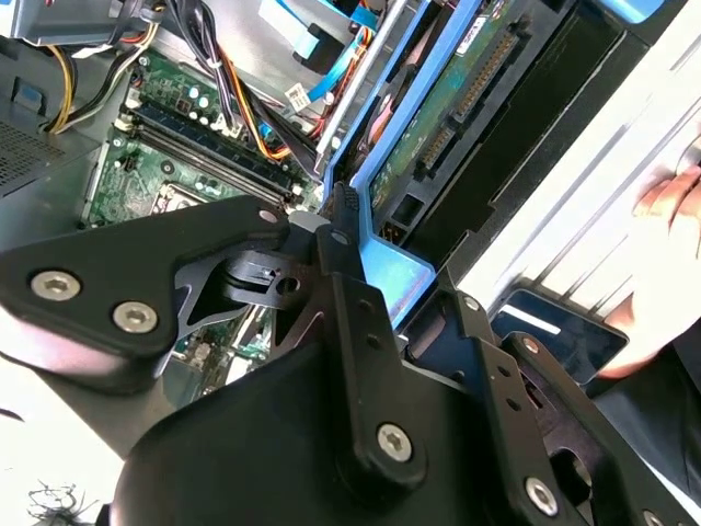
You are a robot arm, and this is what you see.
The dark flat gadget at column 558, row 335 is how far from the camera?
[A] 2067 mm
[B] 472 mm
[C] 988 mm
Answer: [B] 472 mm
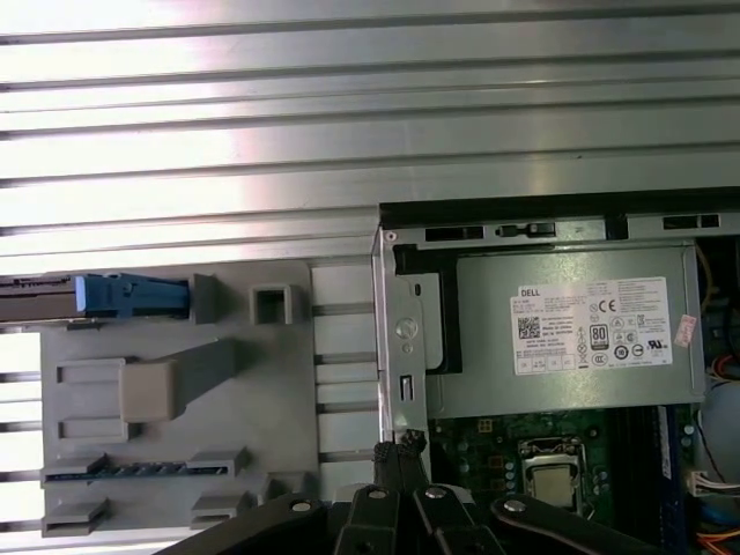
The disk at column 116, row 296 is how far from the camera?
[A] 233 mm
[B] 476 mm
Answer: [A] 233 mm
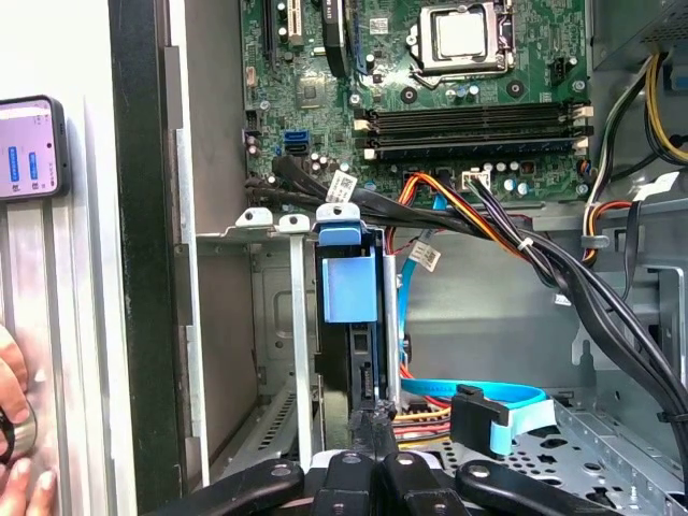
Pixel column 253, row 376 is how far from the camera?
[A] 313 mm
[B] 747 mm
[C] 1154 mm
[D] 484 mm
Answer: [A] 313 mm
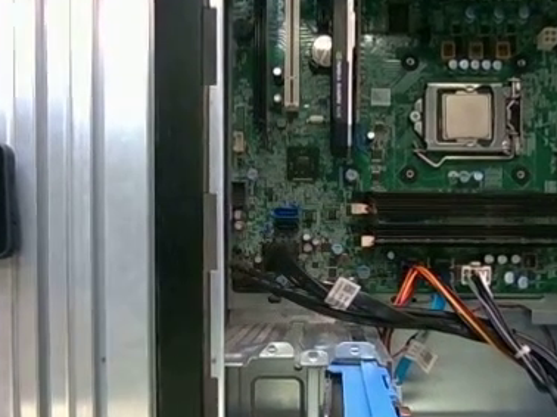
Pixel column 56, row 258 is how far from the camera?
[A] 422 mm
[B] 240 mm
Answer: [A] 422 mm
